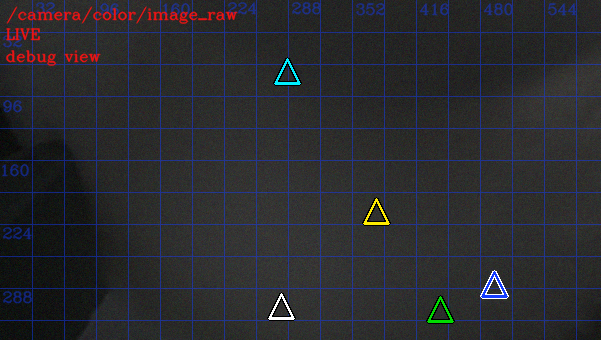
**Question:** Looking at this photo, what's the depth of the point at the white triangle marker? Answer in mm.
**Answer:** About 87 mm.

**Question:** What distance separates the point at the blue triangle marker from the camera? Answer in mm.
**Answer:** About 82 mm.

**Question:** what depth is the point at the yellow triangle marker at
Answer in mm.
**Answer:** About 79 mm.

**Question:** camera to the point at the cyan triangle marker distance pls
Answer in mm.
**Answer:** About 76 mm.

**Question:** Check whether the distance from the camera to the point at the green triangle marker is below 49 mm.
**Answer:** No.

